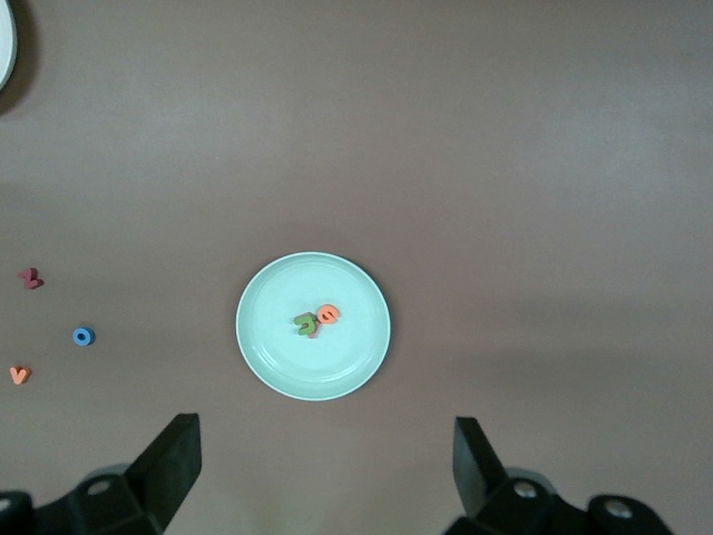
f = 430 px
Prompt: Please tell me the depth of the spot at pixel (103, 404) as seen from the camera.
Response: 0.613 m

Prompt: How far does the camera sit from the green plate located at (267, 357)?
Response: 0.580 m

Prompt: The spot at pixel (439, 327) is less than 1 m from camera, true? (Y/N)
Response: Y

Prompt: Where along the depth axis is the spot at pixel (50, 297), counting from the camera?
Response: 0.587 m

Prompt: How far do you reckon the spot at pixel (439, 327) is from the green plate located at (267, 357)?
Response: 0.233 m

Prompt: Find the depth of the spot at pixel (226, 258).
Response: 0.568 m

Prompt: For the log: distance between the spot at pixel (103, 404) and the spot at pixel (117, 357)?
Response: 0.077 m

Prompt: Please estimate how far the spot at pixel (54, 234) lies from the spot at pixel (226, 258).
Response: 0.236 m

